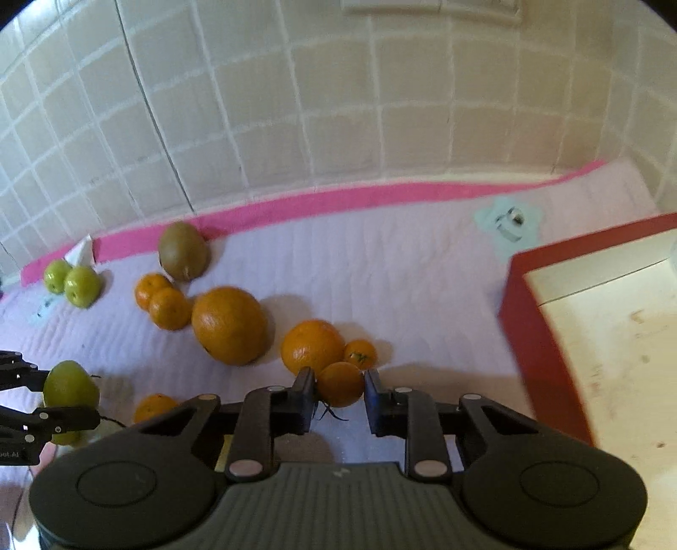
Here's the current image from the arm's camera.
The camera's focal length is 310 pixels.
**Question:** Depth to the red box at (546, 360), please. In millimetres, please.
**Answer:** Maybe 142 mm.

**Question:** Depth to the point at (202, 336), please. In millimetres, please.
**Answer:** Maybe 200 mm.

**Question:** Depth to the point at (251, 413), please. In millimetres, please.
**Answer:** Maybe 80 mm.

**Question:** Depth to the small tangerine at (341, 384), please. In millimetres, please.
**Answer:** Maybe 135 mm.

**Question:** Depth to the point at (447, 227), please. In millimetres, please.
**Answer:** Maybe 274 mm.

**Question:** Depth to the point at (302, 115), please. In millimetres, please.
**Answer:** Maybe 266 mm.

